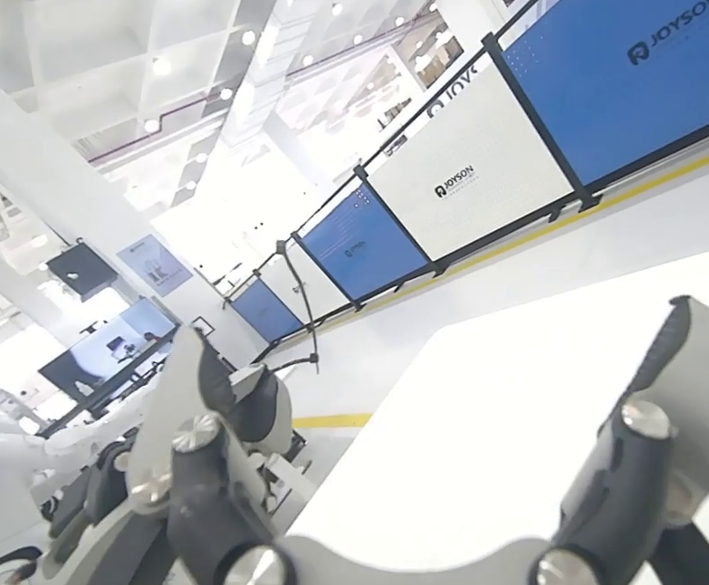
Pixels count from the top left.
Is it the case that the surface at (156, 38) lies farther from the camera than the surface at (564, 177)?
[A] Yes
[B] No
A
How far off is the surface at (106, 211) from whoever took this picture?
[A] 4.33 metres
[B] 13.44 metres
[C] 7.63 metres
A
At what distance from the camera does the surface at (587, 397) appear?
[A] 0.20 metres
[B] 0.36 metres
B
Distance, the surface at (343, 424) to the surface at (106, 211)?
[A] 3.34 metres
[B] 5.50 metres
A
Find the depth of the surface at (418, 467).
[A] 0.47 metres
[B] 0.79 metres
A
